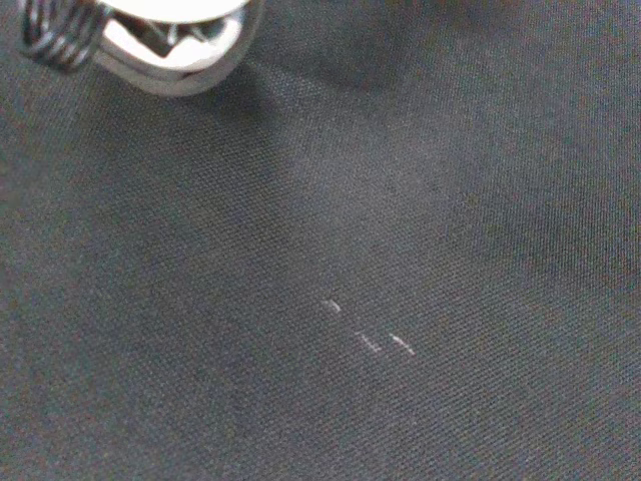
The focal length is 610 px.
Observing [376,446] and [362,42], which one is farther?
[362,42]

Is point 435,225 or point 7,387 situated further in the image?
point 435,225

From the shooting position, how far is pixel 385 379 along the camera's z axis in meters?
0.11

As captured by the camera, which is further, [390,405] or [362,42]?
[362,42]

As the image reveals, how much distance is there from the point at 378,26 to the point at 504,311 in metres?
0.07

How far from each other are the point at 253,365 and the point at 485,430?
0.04 m

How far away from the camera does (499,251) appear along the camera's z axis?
5.07 inches

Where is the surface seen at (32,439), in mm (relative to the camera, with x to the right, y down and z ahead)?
(-46, 31, 97)

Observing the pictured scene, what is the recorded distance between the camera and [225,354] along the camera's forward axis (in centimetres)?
10.9

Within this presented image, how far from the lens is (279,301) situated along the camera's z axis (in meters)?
0.11

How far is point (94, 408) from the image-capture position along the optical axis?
0.10 metres

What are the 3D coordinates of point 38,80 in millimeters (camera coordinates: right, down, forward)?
(-54, -31, 118)

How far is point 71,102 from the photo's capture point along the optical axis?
0.12 metres

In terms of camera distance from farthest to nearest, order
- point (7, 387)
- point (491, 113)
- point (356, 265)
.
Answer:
point (491, 113) > point (356, 265) > point (7, 387)

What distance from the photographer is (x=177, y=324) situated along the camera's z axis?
0.11 m

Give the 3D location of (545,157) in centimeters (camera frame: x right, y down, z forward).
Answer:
(5.0, -1.9, 14.0)

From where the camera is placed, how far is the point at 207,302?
11.1 cm

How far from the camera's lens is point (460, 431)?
114mm

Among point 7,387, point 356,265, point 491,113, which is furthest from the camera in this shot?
point 491,113

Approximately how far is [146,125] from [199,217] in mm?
22

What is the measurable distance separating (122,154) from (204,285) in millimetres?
30

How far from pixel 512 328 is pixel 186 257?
0.215 feet

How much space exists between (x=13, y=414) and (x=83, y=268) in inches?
1.02
